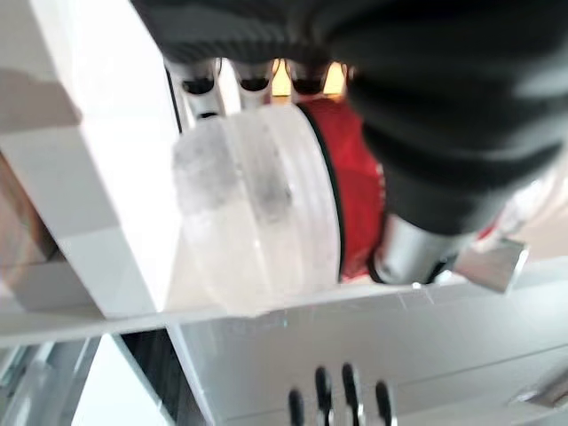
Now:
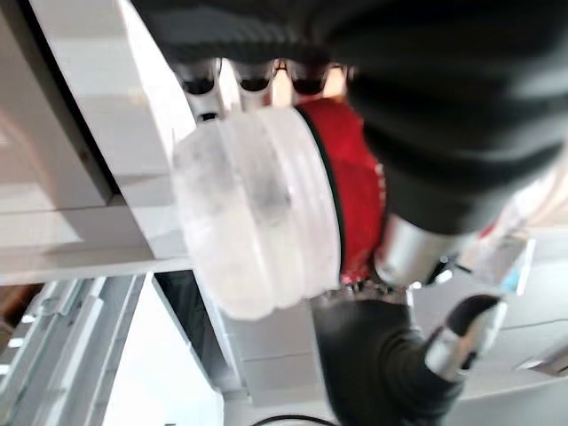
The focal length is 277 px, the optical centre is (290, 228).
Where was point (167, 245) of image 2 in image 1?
[119, 303]
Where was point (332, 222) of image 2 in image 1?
moved
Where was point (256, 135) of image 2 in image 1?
moved
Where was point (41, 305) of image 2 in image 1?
out of view
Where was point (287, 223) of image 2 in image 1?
moved
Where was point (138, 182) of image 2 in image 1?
[81, 234]
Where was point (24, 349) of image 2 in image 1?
out of view
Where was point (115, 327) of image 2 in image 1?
[62, 401]
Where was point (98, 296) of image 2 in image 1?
[45, 362]
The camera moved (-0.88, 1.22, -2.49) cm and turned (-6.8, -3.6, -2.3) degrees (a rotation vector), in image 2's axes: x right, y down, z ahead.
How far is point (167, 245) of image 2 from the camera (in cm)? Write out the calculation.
Match in image 1: (119, 303)
Lens distortion: small
Without the rotation = (119, 303) rotated by (6.8, 3.6, 2.3) degrees = (144, 261)
Disparity in x = 144 - 167 = -23 px
Pixels from centre = 144 - 290 = -146 px
Depth = (focal length * move right - pixels from centre * move ahead) / disparity = (277 * (-0.88) - (-146) * (-2.49)) / (-23) = (-243.76 - 363.54) / (-23) = -607.3 / (-23) = 26.4 cm
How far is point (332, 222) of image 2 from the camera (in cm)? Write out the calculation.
Match in image 1: it moved, so can't triangulate
Estimated depth: about 8.6 cm
